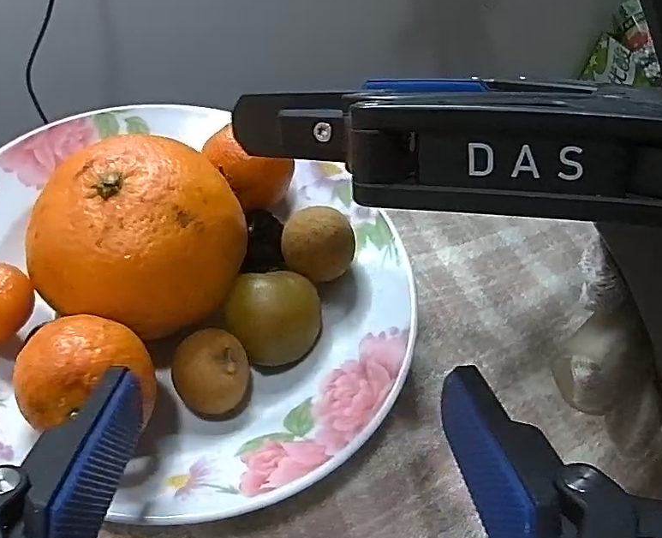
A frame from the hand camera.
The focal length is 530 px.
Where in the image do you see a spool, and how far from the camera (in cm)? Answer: No spool visible
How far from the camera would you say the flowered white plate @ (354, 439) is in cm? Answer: 14.3 cm
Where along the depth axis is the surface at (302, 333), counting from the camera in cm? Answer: 17.2 cm
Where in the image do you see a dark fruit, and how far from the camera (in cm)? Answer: (265, 242), 19.3 cm
